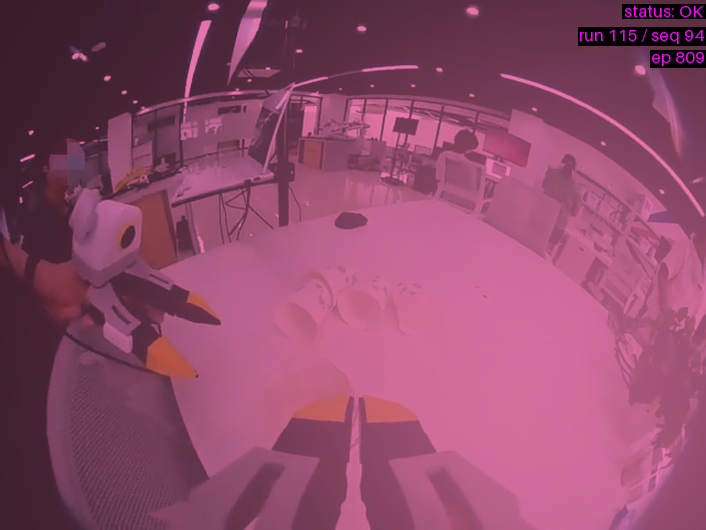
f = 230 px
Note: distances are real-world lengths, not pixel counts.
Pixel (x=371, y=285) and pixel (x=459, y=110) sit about 4.91 meters from each other.
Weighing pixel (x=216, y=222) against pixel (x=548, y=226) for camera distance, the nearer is pixel (x=548, y=226).
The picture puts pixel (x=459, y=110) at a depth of 3.29 meters.
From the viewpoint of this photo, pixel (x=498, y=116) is 2.80 meters away.
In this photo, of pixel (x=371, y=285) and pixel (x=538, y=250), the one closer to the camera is pixel (x=371, y=285).
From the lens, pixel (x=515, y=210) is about 1.18 meters away.
